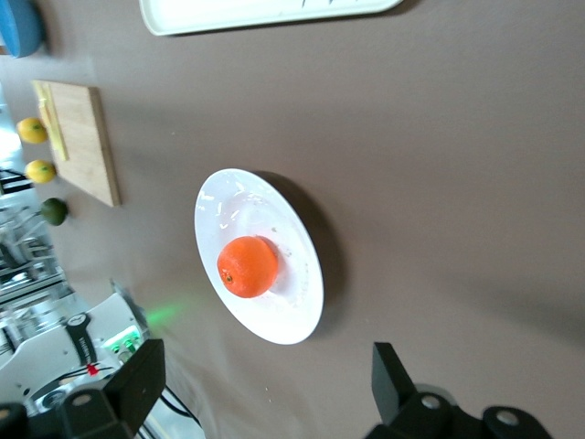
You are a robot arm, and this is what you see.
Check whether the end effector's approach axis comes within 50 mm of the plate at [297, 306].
no
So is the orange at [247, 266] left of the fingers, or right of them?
left
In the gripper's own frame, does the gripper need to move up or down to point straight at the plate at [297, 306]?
down
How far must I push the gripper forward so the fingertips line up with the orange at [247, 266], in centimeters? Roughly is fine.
24 cm
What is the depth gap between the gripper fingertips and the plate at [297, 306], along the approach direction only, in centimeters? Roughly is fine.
25 cm
